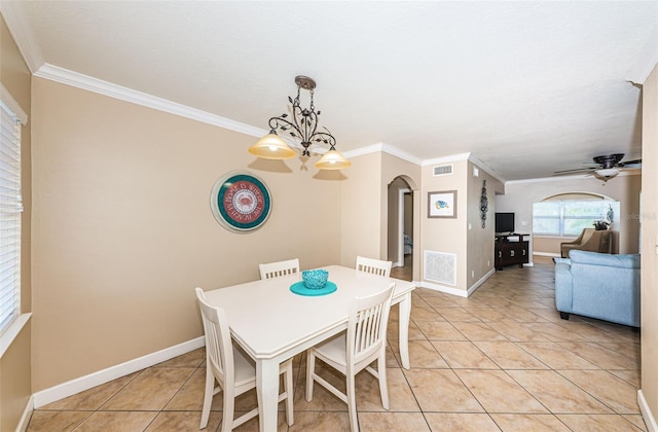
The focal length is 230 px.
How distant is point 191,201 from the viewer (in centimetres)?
229

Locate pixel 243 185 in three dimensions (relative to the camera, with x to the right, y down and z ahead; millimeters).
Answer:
(-972, -343, 2627)

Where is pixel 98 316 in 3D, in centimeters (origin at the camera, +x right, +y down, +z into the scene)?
(-183, 80, 184)

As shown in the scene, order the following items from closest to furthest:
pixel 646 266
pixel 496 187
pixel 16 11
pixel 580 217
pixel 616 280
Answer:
pixel 16 11 → pixel 646 266 → pixel 616 280 → pixel 496 187 → pixel 580 217

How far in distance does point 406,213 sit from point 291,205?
4.66m

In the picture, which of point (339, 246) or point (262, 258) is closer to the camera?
point (262, 258)

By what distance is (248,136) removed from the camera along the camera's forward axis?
2701 millimetres

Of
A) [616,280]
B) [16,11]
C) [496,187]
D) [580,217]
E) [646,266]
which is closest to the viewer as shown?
[16,11]

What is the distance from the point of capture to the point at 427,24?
1.26 metres

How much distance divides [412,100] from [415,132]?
83cm

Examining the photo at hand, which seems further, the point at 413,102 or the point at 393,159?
the point at 393,159

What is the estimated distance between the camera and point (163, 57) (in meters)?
1.55

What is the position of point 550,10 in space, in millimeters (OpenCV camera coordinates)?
(1126, -1042, 1179)

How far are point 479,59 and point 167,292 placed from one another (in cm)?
311

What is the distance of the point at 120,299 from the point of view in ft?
6.35

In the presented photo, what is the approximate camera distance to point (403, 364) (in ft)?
6.80

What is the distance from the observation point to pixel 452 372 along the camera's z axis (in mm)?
2006

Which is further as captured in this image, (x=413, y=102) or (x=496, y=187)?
(x=496, y=187)

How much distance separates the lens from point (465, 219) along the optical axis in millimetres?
3805

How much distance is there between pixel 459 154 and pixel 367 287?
9.97 feet

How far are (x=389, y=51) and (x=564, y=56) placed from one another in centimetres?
116

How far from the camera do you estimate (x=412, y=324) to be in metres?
2.87

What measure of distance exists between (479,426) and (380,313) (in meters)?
0.93
